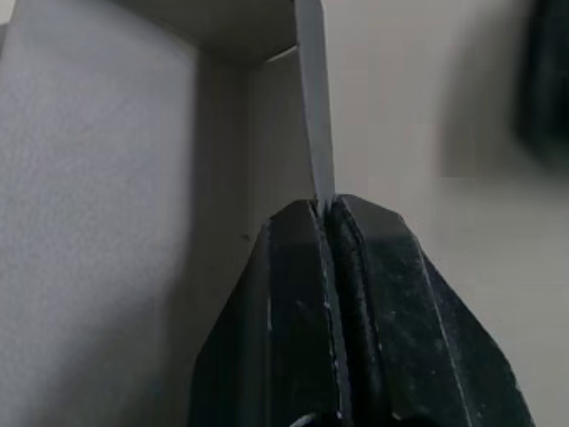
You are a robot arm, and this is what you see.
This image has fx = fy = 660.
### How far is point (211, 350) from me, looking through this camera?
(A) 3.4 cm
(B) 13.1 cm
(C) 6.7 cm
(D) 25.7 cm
(C) 6.7 cm

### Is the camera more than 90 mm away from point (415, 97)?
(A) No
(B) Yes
(B) Yes

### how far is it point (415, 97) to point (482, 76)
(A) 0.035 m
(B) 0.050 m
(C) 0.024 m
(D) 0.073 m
(C) 0.024 m

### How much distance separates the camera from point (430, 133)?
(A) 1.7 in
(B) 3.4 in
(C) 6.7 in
(C) 6.7 in

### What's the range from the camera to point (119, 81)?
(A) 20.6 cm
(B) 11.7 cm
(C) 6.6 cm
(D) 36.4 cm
(B) 11.7 cm

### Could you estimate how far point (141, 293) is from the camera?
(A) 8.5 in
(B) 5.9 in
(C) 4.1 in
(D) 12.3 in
(C) 4.1 in

